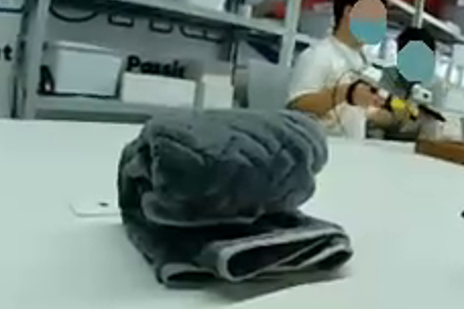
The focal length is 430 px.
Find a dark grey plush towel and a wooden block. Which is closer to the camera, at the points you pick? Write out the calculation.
Dark grey plush towel: at (214, 183), depth ~ 25.2 cm
Wooden block: at (454, 153), depth ~ 126.9 cm
Comparison: 25.2 < 126.9
Answer: dark grey plush towel
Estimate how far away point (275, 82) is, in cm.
184.6
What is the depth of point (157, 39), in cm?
275.2
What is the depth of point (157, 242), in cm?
27.1
